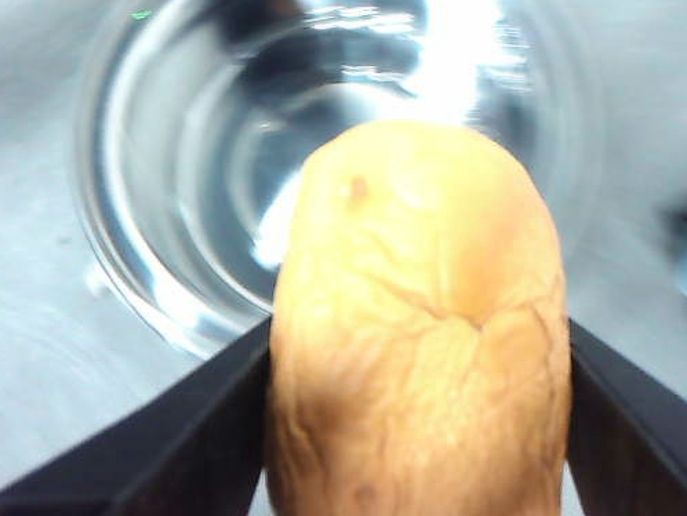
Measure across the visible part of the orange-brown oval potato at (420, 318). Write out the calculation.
Real size ≈ 4.5 cm
Opposite edges: (275, 318), (566, 318)
Apparent size = 566 - 275 = 291 px
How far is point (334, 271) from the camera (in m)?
0.091
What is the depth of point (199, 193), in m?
0.357
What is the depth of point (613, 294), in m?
0.416
